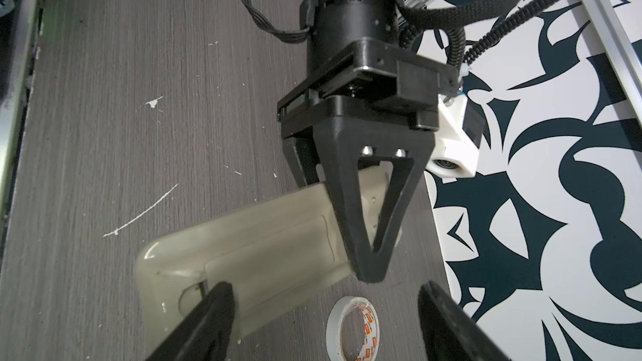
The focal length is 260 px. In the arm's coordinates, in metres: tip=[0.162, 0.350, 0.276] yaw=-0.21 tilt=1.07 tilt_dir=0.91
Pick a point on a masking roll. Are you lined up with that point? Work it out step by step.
Masking roll: at (351, 330)
Going straight down, the gripper lands at: (281, 292)
Offset right in the image ≈ 0.274 m
Offset up in the image ≈ -0.063 m
Image right, in the arm's axes = (cos(yaw), sin(yaw)) = (cos(-0.21), sin(-0.21)) = (0.978, -0.208)
Image up, in the arm's axes = (-sin(yaw), cos(yaw)) = (0.208, 0.978)
Move = offset right × image right + offset up × image up = 0.274 × (0.978, -0.208) + (-0.063) × (0.208, 0.978) = (0.255, -0.119) m
Target = tip + move = (0.162, 0.350) + (0.255, -0.119) = (0.417, 0.231) m
Length of the move = √(0.255² + (-0.119)²) = 0.281 m
Lined up (within 0.02 m)? 0.281 ≥ 0.02, so no
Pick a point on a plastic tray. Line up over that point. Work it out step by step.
Plastic tray: at (254, 252)
Going straight down, the gripper lands at: (281, 292)
Offset right in the image ≈ -0.015 m
Offset up in the image ≈ 0.015 m
Image right, in the arm's axes = (cos(yaw), sin(yaw)) = (cos(-0.21), sin(-0.21)) = (0.978, -0.208)
Image up, in the arm's axes = (-sin(yaw), cos(yaw)) = (0.208, 0.978)
Move = offset right × image right + offset up × image up = -0.015 × (0.978, -0.208) + 0.015 × (0.208, 0.978) = (-0.012, 0.018) m
Target = tip + move = (0.162, 0.350) + (-0.012, 0.018) = (0.150, 0.368) m
Length of the move = √((-0.012)² + 0.018²) = 0.022 m
Already lined up (within 0.02 m)? 0.022 ≥ 0.02, so no
